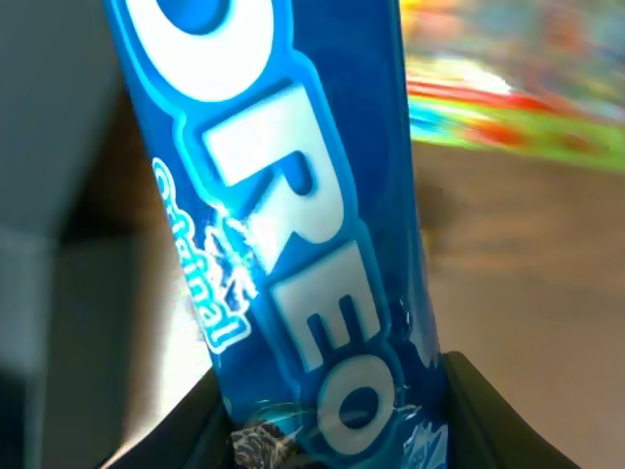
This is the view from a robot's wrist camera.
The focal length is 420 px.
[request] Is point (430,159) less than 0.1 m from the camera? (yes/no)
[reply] no
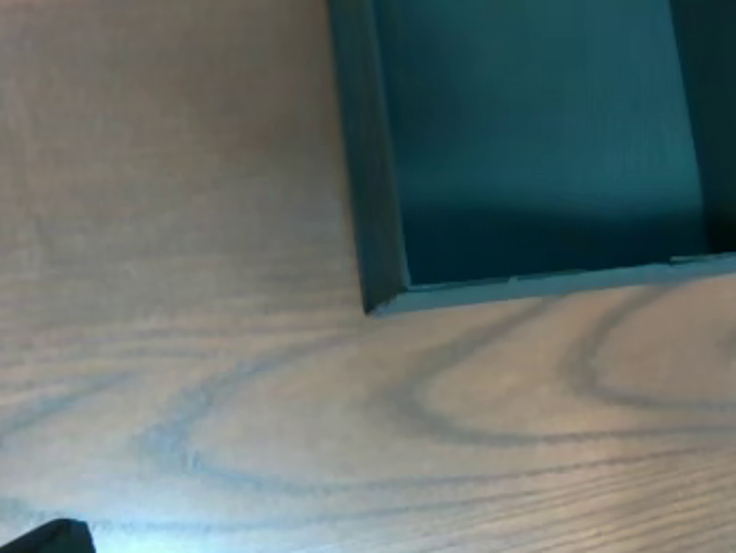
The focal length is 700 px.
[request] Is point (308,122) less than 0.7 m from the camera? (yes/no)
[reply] yes
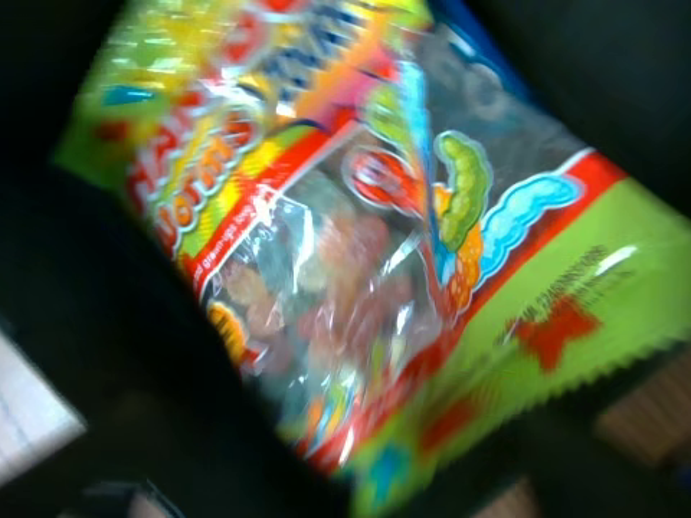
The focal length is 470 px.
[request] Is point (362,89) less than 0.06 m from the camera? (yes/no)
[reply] no
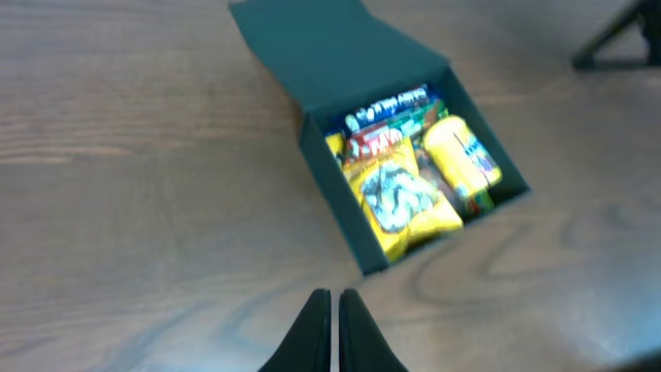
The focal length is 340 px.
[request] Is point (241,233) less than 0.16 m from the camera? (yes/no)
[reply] no
